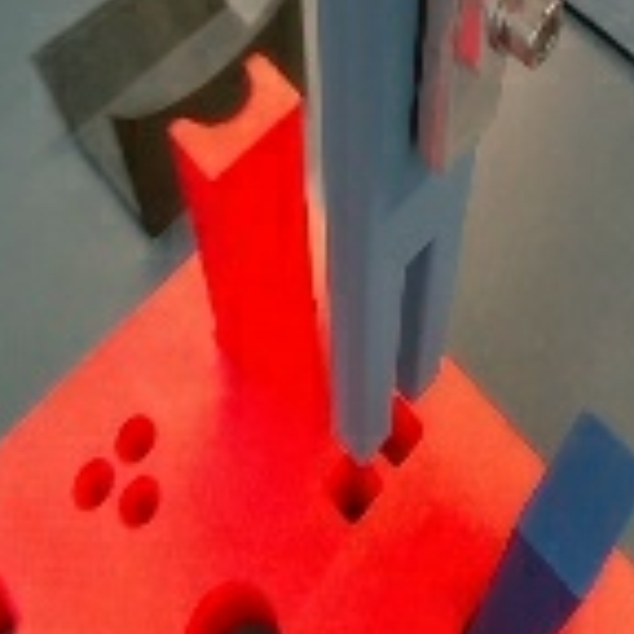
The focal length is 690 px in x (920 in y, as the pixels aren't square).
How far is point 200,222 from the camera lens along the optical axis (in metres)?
0.242

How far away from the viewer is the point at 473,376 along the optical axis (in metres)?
0.349

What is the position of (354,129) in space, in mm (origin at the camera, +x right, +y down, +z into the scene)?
(8, -29, 142)

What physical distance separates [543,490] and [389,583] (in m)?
0.105

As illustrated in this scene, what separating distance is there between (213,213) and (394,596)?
12.5cm

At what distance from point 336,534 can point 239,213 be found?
10.3 cm

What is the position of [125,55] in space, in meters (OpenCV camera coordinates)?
(-0.118, -0.122, 0.424)

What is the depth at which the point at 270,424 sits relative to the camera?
291mm

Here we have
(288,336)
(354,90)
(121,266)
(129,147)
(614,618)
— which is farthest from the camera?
(121,266)

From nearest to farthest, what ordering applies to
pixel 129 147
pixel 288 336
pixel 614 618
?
1. pixel 614 618
2. pixel 288 336
3. pixel 129 147

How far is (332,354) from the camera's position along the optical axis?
201mm

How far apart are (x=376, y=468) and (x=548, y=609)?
4.24 inches

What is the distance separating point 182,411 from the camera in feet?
0.967

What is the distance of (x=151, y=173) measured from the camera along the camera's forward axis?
363mm

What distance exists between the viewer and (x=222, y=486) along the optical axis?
0.282 metres

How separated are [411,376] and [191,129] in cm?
9.3

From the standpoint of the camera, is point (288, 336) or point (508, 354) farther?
point (508, 354)

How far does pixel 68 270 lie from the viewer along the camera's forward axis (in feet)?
1.264

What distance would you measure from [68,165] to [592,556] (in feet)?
1.137

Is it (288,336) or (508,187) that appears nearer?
(288,336)

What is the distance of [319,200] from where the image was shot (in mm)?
397

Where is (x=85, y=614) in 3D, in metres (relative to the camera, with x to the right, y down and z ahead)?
(-0.084, 0.081, 0.266)

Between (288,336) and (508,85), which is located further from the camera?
(508,85)
